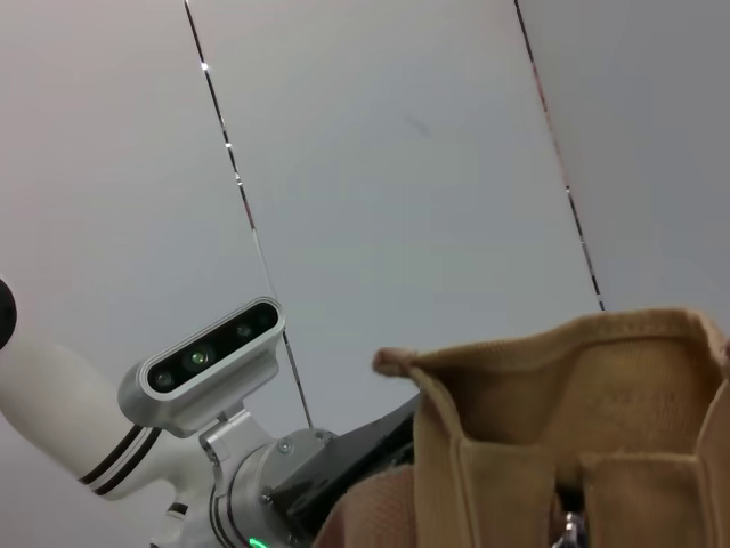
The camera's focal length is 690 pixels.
Q1. How far from the camera would you say the spot at pixel column 104, row 324 is? [meters]
A1. Approx. 0.79 m.

Q2. How far from the camera would you say the spot at pixel column 94, row 199 is? [meters]
A2. Approx. 0.79 m.

Q3. How far from the camera would you say the spot at pixel column 658, row 99 is? [meters]
A3. Approx. 0.76 m.

Q4. How far from the camera would you say the spot at pixel column 315, row 186 is? [meters]
A4. Approx. 0.86 m.

